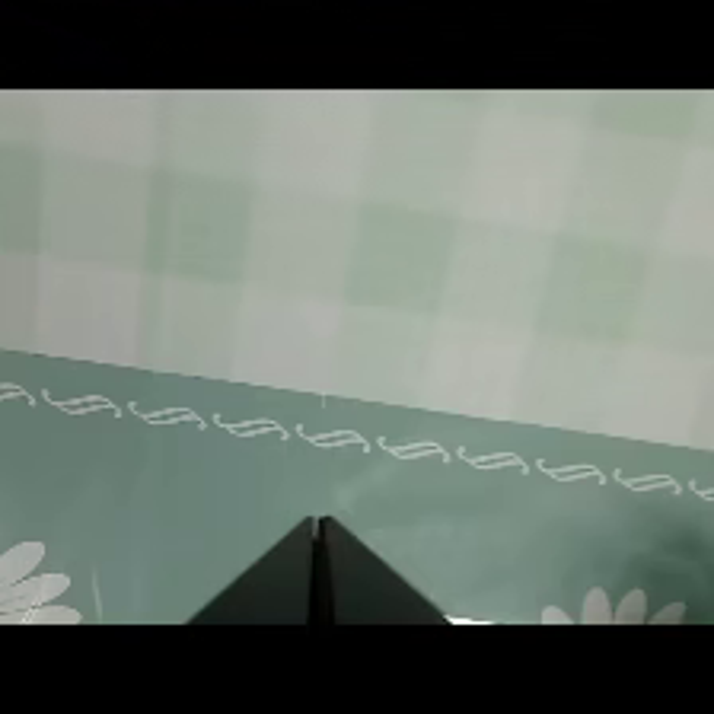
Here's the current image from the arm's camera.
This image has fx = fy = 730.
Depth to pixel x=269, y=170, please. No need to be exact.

0.29 metres, roughly.

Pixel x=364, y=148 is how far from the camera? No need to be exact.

Estimated at 0.29 metres.

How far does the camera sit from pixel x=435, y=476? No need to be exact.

I'd say 0.33 metres.

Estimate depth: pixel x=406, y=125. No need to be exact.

About 0.28 metres.

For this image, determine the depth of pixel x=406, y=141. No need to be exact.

I'd estimate 0.29 metres.

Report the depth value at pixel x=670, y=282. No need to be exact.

It's 0.31 metres away.

